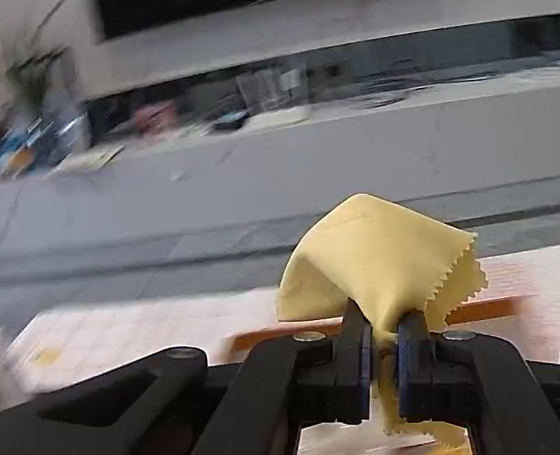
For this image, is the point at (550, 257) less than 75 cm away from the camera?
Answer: Yes
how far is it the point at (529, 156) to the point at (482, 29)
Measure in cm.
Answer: Approximately 45 cm
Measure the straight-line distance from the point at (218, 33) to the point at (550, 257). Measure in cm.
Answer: Approximately 156 cm
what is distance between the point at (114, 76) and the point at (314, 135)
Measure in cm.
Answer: Approximately 81 cm
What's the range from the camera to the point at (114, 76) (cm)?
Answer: Approximately 203 cm
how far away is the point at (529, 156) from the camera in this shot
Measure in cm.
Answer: Approximately 164 cm
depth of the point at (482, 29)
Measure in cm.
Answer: Approximately 174 cm
